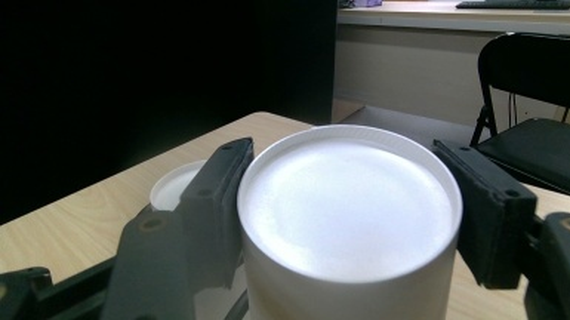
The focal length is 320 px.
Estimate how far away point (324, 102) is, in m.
1.514
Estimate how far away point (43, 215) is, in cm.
40.7
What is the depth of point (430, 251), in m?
0.068
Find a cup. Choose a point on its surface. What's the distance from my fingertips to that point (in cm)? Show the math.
Where the fingertips would meet: pixel (338, 160), depth ≈ 11.2 cm
Cup: pixel (350, 199), depth ≈ 8.2 cm
Forward = object depth - fingertip depth = 8.2 - 11.2 = -3.0 cm
Right of the fingertips ≈ 0.1 cm
Down from the fingertips ≈ 0.8 cm
Straight-line distance = √(forward² + right² + down²) = √((-3.0)² + 0.1² + 0.8²) = 3.1 cm
